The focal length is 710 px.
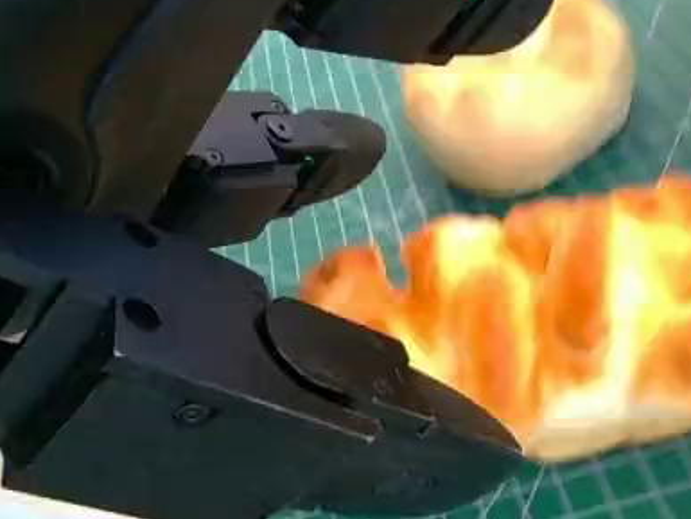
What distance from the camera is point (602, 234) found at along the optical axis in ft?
0.535

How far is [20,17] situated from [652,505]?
0.528ft

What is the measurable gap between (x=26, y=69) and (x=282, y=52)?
11.97 inches

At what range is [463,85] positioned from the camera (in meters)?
0.217

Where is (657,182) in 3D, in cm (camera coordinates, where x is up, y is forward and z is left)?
(2.3, 21.8, -9.3)

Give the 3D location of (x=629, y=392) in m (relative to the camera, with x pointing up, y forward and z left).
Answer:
(-0.028, 0.153, -0.059)

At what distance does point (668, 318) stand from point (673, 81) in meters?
0.119

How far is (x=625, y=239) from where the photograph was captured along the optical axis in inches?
6.41

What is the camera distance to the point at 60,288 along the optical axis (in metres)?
0.061

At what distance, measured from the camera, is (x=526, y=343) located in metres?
0.156

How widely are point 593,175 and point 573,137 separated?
0.055 feet

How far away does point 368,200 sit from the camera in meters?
0.261

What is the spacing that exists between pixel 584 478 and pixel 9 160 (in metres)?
0.151

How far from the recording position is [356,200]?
0.263 m

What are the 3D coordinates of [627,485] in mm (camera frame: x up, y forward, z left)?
(-52, 167, -64)

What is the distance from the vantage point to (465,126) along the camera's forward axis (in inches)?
8.59

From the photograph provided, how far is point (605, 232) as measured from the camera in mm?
163

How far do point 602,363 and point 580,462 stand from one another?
0.109 feet
